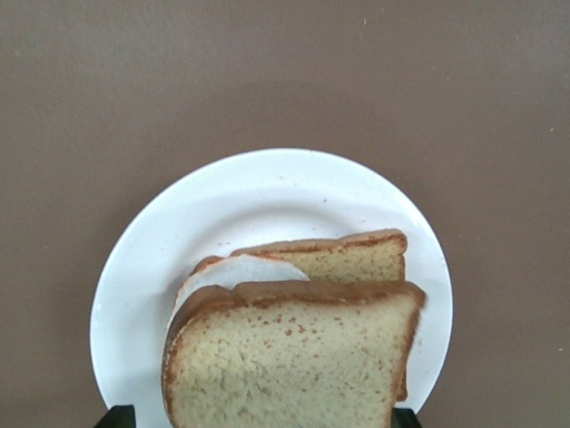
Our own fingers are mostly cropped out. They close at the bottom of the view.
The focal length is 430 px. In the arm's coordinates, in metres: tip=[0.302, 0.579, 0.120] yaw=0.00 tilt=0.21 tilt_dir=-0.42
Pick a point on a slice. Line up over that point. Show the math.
Slice: pixel (276, 365)
Spot straight below the gripper: (252, 363)
Gap right in the picture ~ 0.012 m
Gap up in the picture ~ -0.002 m
Picture right, in the arm's axes = (cos(yaw), sin(yaw)) = (cos(0.00), sin(0.00)) = (1.000, 0.000)
Picture up, in the arm's axes = (-sin(yaw), cos(yaw)) = (0.000, 1.000)
Move = gap right * picture right + gap up * picture up = 0.012 * (1.000, 0.000) + (-0.002) * (0.000, 1.000) = (0.012, -0.002) m
New position = tip + move = (0.302, 0.579) + (0.012, -0.002) = (0.314, 0.577) m
Distance to move = sqrt(0.012**2 + (-0.002)**2) = 0.012 m
Lined up to begin with (within 0.02 m)? 0.012 < 0.02, so yes
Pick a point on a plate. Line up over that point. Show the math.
Plate: pixel (259, 197)
Spot straight below the gripper: (252, 363)
Gap right in the picture ~ 0.013 m
Gap up in the picture ~ 0.078 m
Picture right, in the arm's axes = (cos(yaw), sin(yaw)) = (cos(0.00), sin(0.00)) = (1.000, 0.000)
Picture up, in the arm's axes = (-sin(yaw), cos(yaw)) = (0.000, 1.000)
Move = gap right * picture right + gap up * picture up = 0.013 * (1.000, 0.000) + 0.078 * (0.000, 1.000) = (0.013, 0.078) m
New position = tip + move = (0.302, 0.579) + (0.013, 0.078) = (0.315, 0.657) m
Distance to move = sqrt(0.013**2 + 0.078**2) = 0.079 m
Lined up to begin with (within 0.02 m)? 0.079 >= 0.02, so no
